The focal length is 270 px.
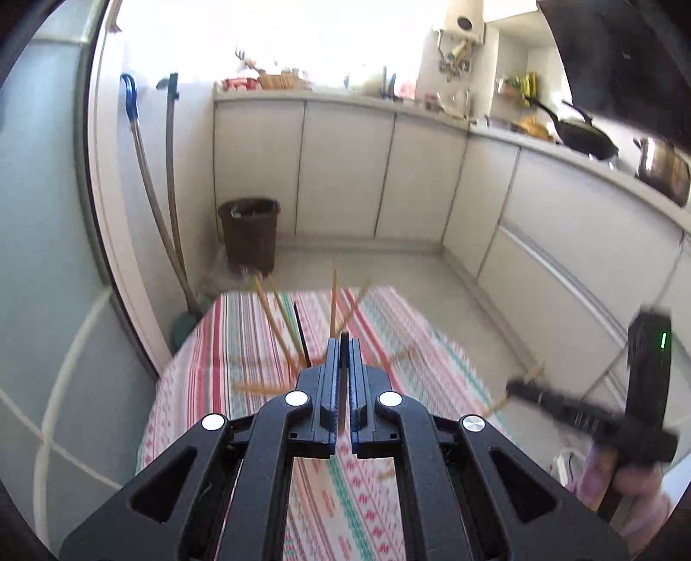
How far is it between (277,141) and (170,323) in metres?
0.840

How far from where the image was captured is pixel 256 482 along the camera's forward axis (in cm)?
4.7

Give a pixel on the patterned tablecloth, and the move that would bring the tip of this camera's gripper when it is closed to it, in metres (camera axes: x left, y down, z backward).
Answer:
(242,345), offset (0.197, 0.088, -0.344)

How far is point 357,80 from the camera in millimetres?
1239

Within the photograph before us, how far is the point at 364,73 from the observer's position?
1200 mm

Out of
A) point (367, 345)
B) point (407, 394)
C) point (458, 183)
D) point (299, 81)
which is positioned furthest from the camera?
point (458, 183)

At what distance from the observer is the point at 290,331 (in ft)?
1.694

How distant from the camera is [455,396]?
1.427 ft

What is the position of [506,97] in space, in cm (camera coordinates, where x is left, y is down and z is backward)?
(-98.9, -113.3, -111.3)

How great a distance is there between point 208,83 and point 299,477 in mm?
1241

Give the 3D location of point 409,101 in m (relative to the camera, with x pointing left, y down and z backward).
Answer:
(-0.334, -0.949, -1.139)

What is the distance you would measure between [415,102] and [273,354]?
53.65 inches

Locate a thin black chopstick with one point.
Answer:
(343, 380)

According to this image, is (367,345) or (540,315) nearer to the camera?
(367,345)

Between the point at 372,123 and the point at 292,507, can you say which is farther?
the point at 372,123

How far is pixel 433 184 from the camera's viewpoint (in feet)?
4.038

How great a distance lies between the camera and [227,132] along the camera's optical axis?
945 millimetres

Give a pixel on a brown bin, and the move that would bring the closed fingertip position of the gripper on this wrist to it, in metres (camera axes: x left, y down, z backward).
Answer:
[249, 235], offset (0.363, -0.209, -0.827)

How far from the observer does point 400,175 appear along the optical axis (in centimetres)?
118.9

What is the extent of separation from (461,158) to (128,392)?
1.522 meters
